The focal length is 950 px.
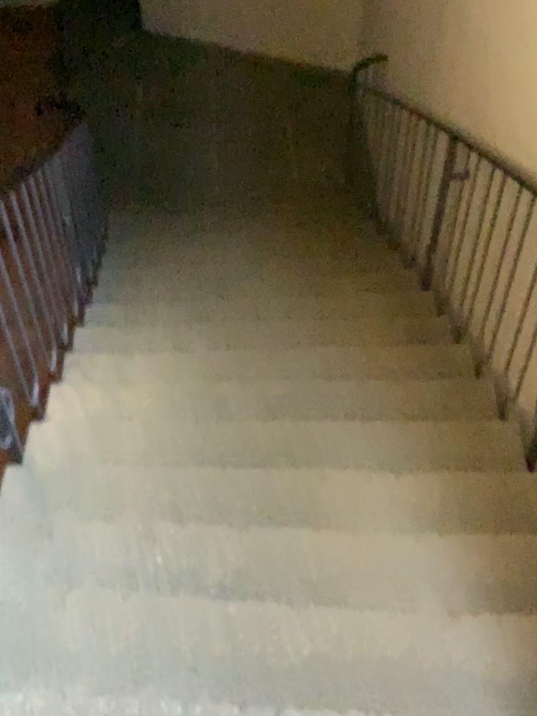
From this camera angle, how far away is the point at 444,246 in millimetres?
4269

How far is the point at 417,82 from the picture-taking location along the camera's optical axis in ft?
16.4

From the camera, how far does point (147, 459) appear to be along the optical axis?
9.82ft

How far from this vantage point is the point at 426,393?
137 inches

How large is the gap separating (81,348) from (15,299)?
85 cm

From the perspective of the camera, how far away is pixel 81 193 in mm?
4110

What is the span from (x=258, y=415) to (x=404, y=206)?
2.05 meters

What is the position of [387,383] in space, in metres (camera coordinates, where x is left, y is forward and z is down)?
(-0.44, 3.55, 0.10)

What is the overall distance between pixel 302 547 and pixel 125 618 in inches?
20.7

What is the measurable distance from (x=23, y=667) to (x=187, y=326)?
7.41ft

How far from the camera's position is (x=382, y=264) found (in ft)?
16.2

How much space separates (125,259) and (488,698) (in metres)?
3.48

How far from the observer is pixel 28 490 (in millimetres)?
2775

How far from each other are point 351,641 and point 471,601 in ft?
1.14

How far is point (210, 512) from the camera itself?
267 cm

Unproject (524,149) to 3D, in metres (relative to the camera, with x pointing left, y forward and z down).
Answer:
(-0.89, 3.31, -0.73)

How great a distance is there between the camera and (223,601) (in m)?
2.26

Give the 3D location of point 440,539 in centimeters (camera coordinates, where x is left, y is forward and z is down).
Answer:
(-46, 254, 49)
